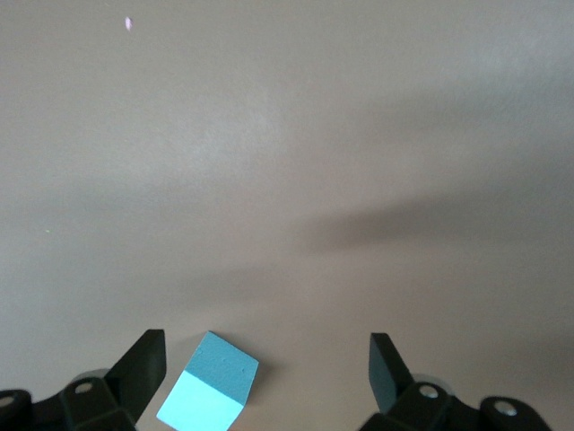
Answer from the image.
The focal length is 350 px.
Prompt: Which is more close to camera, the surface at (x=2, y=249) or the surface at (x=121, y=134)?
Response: surface at (x=121, y=134)

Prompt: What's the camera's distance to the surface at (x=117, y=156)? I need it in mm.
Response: 307

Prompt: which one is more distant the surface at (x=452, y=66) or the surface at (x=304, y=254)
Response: surface at (x=304, y=254)

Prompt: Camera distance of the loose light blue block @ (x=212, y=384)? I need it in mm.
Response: 287

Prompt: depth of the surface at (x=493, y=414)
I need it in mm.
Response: 94

